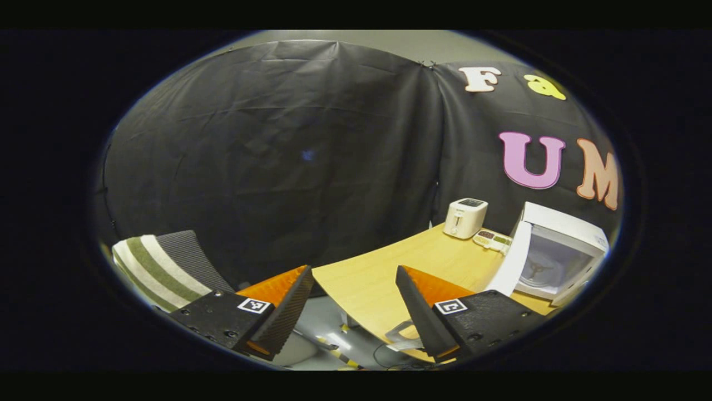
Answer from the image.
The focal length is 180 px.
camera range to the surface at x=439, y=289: 9.3 centimetres
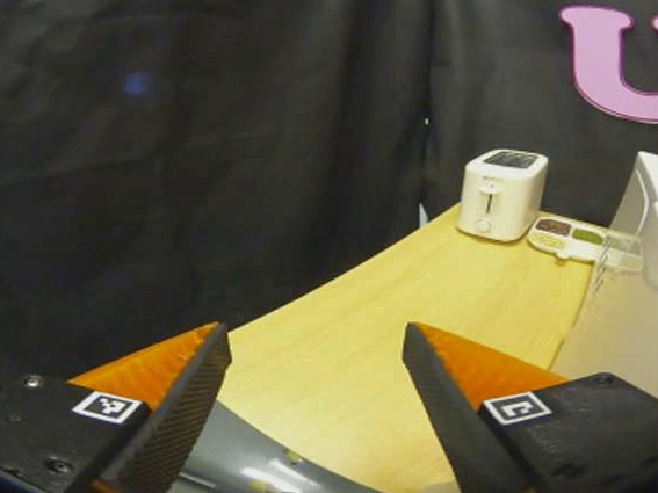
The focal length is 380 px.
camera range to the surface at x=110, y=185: 44.3 centimetres
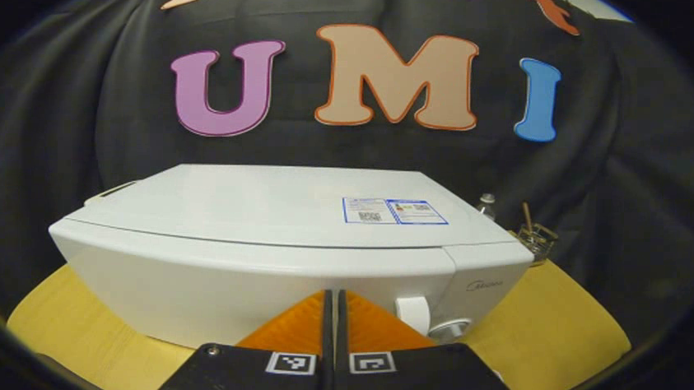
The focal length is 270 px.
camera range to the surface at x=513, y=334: 29.8 centimetres
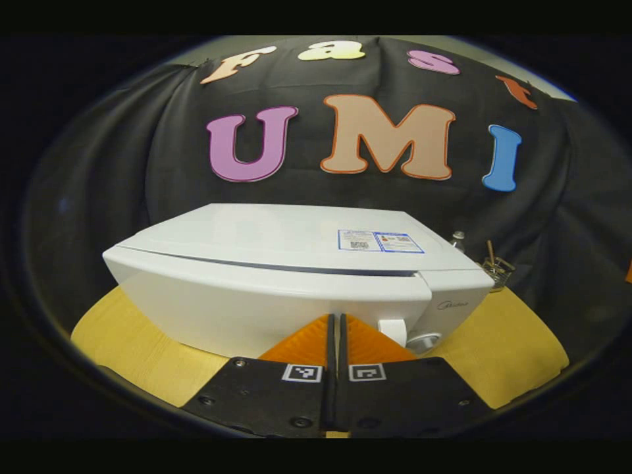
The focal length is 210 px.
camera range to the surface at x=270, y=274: 15.5 centimetres
